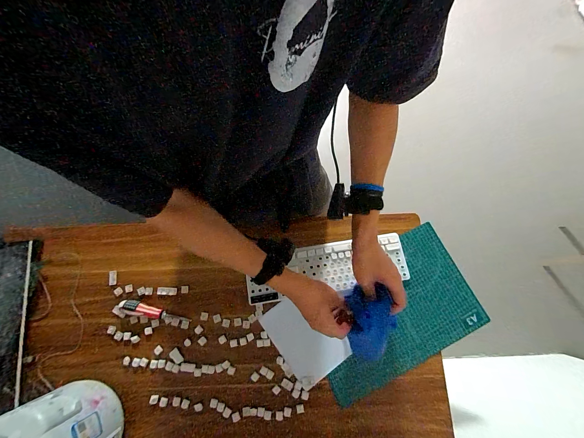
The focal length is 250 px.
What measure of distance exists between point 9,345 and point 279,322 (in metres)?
0.726

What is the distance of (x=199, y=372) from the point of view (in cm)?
64.0

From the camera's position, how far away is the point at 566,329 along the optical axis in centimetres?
140.5

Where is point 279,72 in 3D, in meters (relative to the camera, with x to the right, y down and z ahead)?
(-0.012, -0.136, 0.234)

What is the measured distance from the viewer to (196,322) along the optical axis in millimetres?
666

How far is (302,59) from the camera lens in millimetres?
234

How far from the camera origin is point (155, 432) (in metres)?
0.628

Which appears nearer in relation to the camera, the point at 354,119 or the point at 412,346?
the point at 354,119

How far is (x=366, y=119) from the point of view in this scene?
426mm

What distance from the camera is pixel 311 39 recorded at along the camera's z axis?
0.224 metres

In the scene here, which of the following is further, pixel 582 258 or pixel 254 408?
pixel 582 258

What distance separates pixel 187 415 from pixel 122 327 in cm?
27.8

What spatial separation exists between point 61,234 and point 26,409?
430 millimetres

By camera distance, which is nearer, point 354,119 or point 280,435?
point 354,119

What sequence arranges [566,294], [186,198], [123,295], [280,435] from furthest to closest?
[566,294], [123,295], [280,435], [186,198]

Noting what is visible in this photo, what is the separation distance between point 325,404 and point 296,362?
0.381 ft

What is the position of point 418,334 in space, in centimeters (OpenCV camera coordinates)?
(32.5, 29.7, 64.8)

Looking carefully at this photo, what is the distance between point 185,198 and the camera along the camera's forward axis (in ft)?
1.212

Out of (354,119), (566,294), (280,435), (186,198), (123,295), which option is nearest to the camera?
(186,198)

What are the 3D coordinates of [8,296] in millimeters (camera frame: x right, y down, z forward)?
(-819, 225, 730)

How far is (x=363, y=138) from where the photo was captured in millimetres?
440

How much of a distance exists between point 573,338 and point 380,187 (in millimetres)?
1812

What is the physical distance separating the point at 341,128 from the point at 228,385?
658mm
